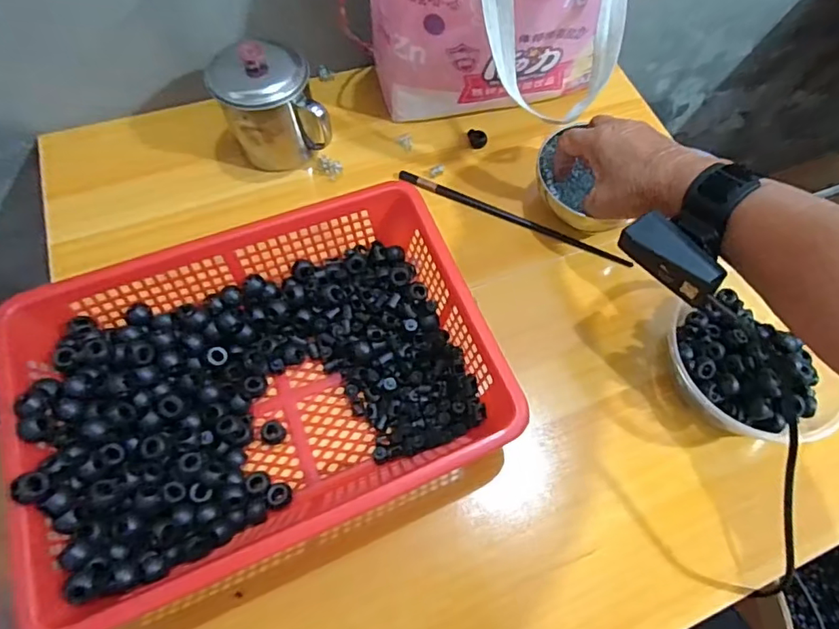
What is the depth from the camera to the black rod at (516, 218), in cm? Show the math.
Opposite edges: (398, 174), (633, 267)
Physical span across the line of sight ~ 24.0 cm
Span in pixels = sqrt((633 - 398)**2 + (267 - 174)**2) = 253 px
Focal length ~ 540 px
Distance from the camera = focal length * physical span / span in pixels = 540 * 24.0 / 253 = 51.2 cm
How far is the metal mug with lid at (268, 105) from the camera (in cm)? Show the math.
Opposite edges: (238, 41), (308, 167)
Physical span across the line of sight ~ 13.2 cm
Span in pixels = sqrt((308 - 238)**2 + (167 - 41)**2) = 144 px
Distance from the camera = focal length * physical span / span in pixels = 540 * 13.2 / 144 = 49.5 cm
